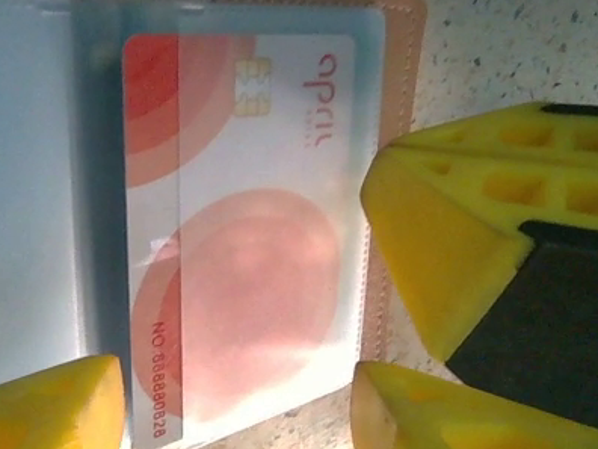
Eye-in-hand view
* **the red credit card at (x=242, y=251) depth from viewpoint:** 125 millimetres
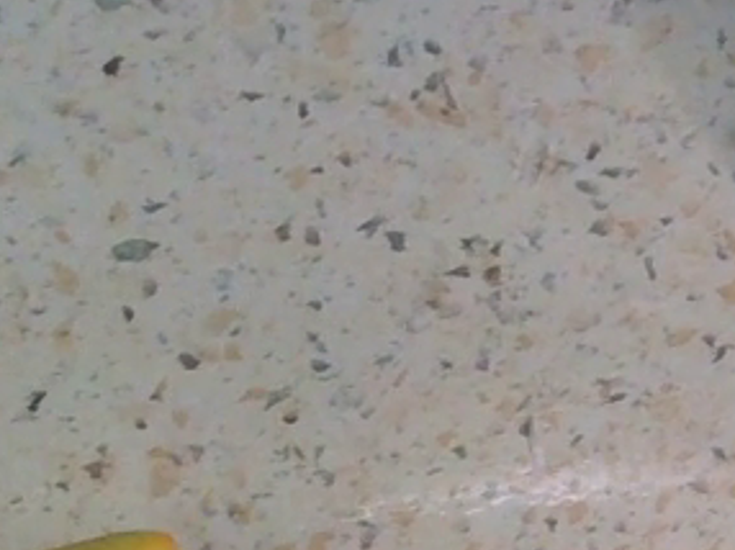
* **the spot at pixel (x=451, y=448) depth from viewpoint:** 127 millimetres
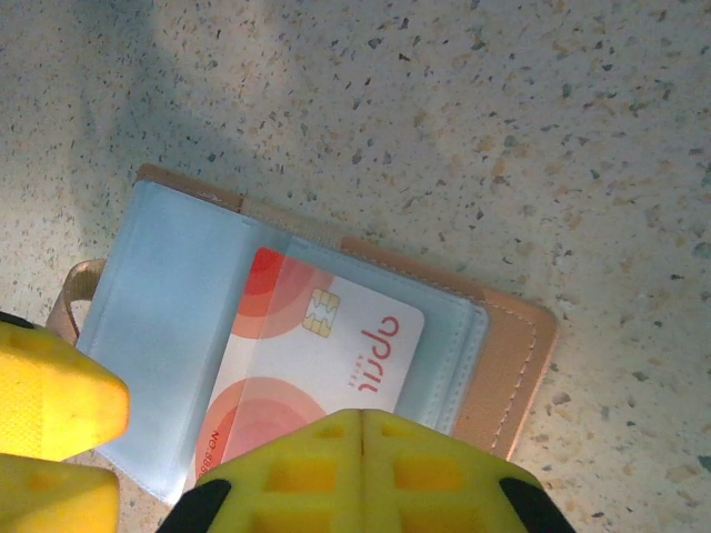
* **the card holder at (x=512, y=353) depth from viewpoint:** 92 millimetres
